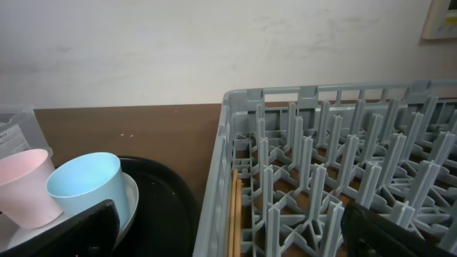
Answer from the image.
Query: If a curtain were drawn across the photo starting from the left edge, would the pink cup at 29,206 be hidden before the centre is?
Result: Yes
Query: Taking leftward in the camera view as positive, is the sideways position of the pink cup at 29,206 minus that of the gripper positive or negative?
Result: Positive
